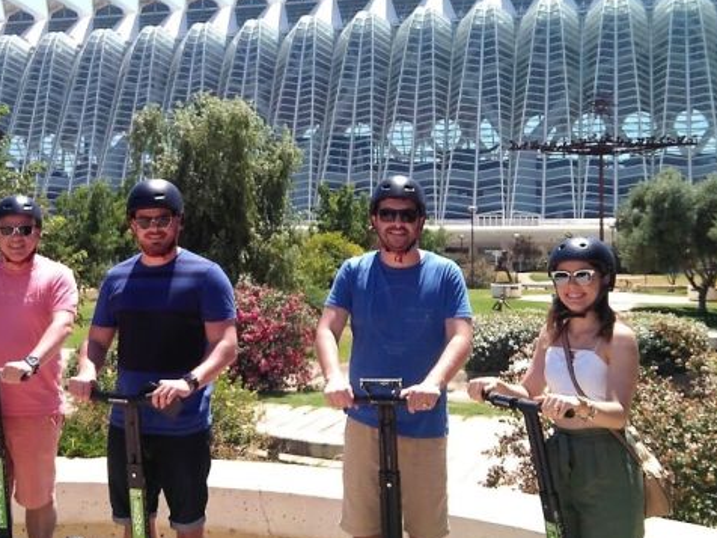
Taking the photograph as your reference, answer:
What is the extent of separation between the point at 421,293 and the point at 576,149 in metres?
42.1

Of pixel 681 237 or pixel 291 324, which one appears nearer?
pixel 291 324

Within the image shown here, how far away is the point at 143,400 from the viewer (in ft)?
10.6

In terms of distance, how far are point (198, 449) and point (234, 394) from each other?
5.29 metres

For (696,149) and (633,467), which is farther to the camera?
(696,149)

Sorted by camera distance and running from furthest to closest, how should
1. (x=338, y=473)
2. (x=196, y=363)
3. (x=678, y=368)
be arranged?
(x=678, y=368) → (x=338, y=473) → (x=196, y=363)

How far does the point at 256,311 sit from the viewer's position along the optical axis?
14752 mm

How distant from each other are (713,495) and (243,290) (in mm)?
11004

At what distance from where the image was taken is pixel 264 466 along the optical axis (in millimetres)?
4885

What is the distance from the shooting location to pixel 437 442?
11.2ft

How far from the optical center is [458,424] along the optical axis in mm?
12316

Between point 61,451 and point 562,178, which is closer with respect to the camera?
point 61,451

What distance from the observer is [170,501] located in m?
3.48

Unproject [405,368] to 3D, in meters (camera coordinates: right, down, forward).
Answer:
(0.17, 0.37, 3.42)

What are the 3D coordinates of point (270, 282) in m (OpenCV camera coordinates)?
(-2.20, 0.33, 21.86)

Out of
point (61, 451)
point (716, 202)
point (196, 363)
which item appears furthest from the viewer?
point (716, 202)

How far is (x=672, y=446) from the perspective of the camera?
590 centimetres

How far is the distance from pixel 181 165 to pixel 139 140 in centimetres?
400

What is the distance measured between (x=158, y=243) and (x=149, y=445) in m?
0.79

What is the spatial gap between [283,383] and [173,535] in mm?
10425

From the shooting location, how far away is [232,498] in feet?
14.5

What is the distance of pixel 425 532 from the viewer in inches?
135

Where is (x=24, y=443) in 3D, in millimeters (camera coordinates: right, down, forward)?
(-1435, 753, 3735)
